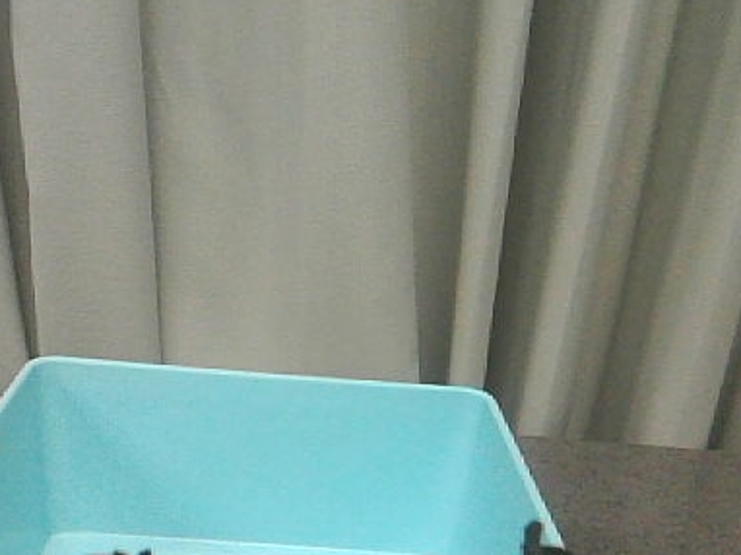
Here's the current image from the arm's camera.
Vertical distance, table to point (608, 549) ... 0.0 cm
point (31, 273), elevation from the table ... 9.0 cm
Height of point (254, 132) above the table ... 19.5 cm
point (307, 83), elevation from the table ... 23.1 cm
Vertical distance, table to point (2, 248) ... 10.8 cm
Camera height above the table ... 29.0 cm
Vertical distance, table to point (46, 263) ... 10.4 cm
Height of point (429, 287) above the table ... 9.9 cm
